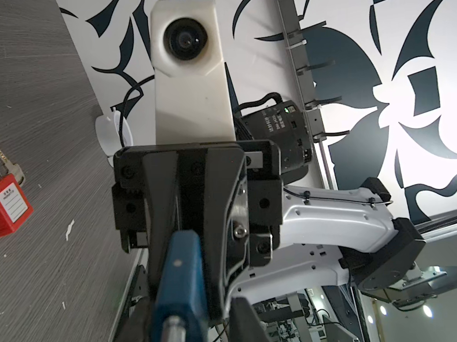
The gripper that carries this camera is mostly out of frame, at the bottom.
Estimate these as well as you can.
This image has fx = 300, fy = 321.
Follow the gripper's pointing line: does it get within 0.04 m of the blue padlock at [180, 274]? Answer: Yes.
